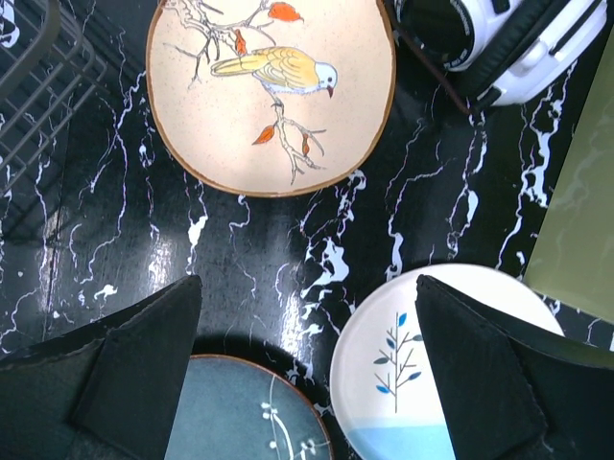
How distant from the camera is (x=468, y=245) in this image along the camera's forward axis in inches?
13.01

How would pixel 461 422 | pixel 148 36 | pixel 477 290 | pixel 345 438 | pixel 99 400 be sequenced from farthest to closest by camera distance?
pixel 345 438 → pixel 477 290 → pixel 148 36 → pixel 461 422 → pixel 99 400

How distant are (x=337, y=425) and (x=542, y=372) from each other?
32.1 centimetres

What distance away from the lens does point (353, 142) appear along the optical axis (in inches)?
12.04

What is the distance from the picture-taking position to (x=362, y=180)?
32.8 cm

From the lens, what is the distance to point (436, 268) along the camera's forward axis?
318 millimetres

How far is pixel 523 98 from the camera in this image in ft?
0.861

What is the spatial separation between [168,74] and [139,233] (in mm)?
139

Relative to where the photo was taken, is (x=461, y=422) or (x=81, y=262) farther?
(x=81, y=262)

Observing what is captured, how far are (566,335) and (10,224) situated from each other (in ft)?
1.689

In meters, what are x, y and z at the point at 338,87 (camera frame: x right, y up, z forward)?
(0.023, 0.121, 0.310)

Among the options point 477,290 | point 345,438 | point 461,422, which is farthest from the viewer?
point 345,438

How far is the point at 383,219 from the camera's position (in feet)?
1.084

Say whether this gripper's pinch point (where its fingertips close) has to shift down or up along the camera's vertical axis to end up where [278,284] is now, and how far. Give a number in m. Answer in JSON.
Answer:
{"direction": "down", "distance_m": 0.026}

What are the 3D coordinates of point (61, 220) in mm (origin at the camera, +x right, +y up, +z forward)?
(-225, 12, 337)

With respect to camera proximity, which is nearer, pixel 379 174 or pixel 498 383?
pixel 498 383

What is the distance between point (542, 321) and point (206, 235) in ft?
0.998

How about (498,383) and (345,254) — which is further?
(345,254)

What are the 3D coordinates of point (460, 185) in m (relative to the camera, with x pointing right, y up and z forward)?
(0.131, 0.042, 0.326)

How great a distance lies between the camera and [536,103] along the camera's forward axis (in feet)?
1.045

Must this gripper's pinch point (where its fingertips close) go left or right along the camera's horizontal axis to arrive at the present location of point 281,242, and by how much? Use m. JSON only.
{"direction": "left", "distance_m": 0.024}

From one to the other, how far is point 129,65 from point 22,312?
24.7 cm

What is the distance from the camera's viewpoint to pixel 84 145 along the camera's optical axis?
0.330 meters

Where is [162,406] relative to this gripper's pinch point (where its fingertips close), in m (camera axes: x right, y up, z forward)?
(-0.042, -0.032, -0.038)

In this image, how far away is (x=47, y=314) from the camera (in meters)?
0.345

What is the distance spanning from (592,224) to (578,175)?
0.049m

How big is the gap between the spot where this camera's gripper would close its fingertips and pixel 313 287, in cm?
19.0
